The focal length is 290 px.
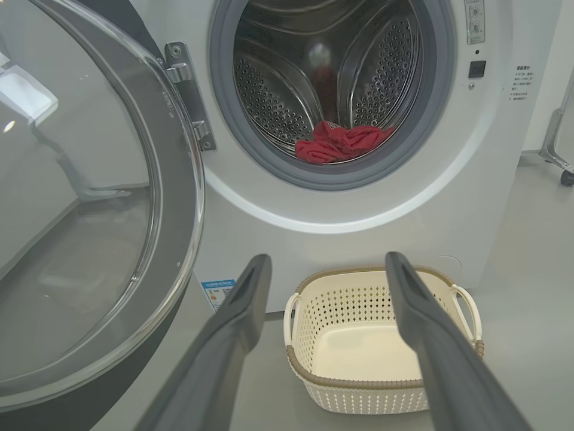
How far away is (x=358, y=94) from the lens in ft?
2.176

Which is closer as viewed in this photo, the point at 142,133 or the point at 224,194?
the point at 142,133

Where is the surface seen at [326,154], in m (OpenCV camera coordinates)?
(0.068, -0.104, 0.499)

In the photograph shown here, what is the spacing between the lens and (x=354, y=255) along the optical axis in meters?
0.511

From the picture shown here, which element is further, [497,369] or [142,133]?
[497,369]

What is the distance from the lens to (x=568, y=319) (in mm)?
496

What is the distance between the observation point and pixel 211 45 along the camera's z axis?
35.5 cm

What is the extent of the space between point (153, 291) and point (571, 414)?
588 mm

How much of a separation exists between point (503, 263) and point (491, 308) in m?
0.154

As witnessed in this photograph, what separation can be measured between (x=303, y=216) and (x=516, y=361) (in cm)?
43.4

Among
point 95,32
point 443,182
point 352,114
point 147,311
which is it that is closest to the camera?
point 95,32

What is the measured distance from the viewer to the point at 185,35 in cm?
35.3

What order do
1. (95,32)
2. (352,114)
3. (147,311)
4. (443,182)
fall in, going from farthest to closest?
(352,114)
(443,182)
(147,311)
(95,32)

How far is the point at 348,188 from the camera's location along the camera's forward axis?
18.04 inches

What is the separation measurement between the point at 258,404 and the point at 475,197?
47.5 cm

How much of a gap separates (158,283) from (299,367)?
7.52 inches

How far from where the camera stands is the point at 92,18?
221mm

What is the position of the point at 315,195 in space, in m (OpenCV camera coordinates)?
(0.046, -0.032, 0.469)

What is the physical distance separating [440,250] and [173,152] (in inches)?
17.79

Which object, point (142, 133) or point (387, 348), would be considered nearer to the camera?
point (142, 133)

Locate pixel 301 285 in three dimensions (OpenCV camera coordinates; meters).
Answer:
(0.025, 0.116, 0.498)

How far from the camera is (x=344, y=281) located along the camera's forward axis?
1.712 ft

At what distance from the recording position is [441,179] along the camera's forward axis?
43.3 cm
